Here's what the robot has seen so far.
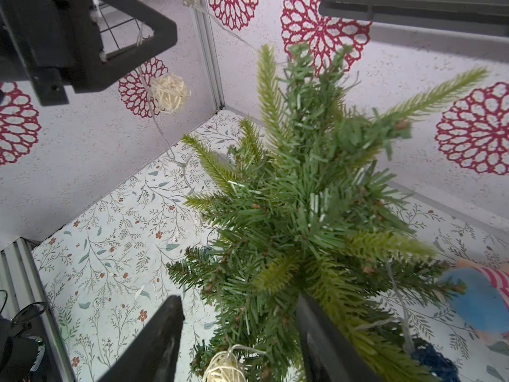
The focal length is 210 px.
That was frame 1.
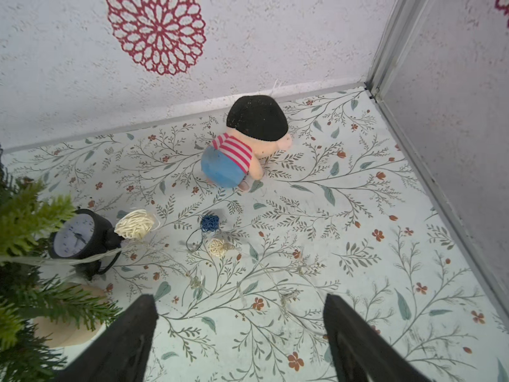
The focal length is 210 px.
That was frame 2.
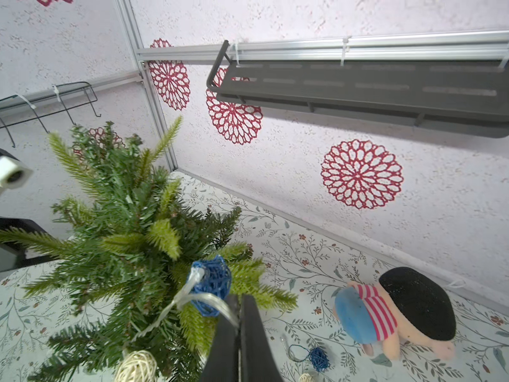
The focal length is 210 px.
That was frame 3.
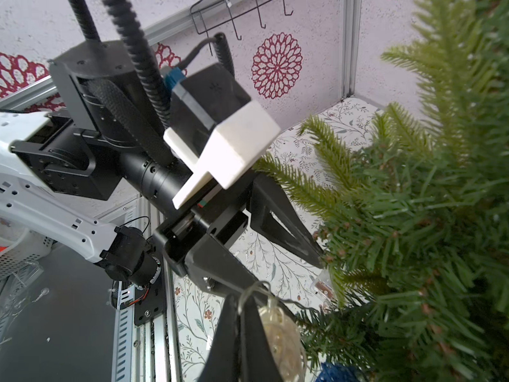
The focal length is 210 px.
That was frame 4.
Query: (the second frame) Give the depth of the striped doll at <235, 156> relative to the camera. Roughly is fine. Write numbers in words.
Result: Thirty-five centimetres.
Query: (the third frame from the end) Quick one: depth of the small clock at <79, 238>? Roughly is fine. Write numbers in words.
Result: Thirty-four centimetres.
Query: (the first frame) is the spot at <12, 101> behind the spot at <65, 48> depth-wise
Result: Yes.
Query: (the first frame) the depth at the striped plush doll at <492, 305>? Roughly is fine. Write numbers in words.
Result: Thirty-four centimetres.
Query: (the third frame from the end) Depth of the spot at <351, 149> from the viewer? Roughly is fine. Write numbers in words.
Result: Forty-three centimetres.
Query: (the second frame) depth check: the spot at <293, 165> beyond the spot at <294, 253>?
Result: Yes.
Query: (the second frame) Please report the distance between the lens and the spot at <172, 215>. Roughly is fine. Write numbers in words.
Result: Thirty-eight centimetres.
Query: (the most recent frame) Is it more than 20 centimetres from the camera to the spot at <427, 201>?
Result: No.
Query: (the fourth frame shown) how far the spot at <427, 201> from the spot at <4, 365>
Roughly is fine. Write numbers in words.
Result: Eighty-three centimetres.
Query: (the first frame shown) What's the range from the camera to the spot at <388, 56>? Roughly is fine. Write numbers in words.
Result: Forty-three centimetres.
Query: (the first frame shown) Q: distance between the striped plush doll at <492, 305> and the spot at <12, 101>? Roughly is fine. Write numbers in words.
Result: Ninety-three centimetres.
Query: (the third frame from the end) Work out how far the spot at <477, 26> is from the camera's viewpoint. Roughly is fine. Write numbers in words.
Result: Thirty-two centimetres.
